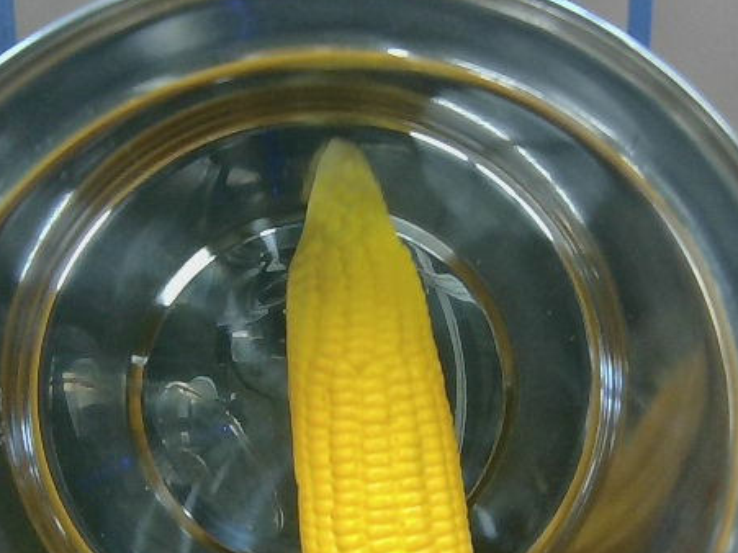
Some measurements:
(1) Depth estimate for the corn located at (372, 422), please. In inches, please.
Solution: From the viewpoint of this photo, the corn located at (372, 422) is 8.0 in away.
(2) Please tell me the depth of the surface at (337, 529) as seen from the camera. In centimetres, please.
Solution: The surface at (337, 529) lies at roughly 19.8 cm from the camera.
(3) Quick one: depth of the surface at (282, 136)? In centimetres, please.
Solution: The camera is separated from the surface at (282, 136) by 23.2 cm.
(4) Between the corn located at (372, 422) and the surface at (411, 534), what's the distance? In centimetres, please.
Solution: The real-world distance between the corn located at (372, 422) and the surface at (411, 534) is approximately 3.1 cm.
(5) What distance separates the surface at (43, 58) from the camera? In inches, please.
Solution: In this image, the depth of the surface at (43, 58) is roughly 6.1 in.
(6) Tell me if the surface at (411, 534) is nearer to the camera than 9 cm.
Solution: no
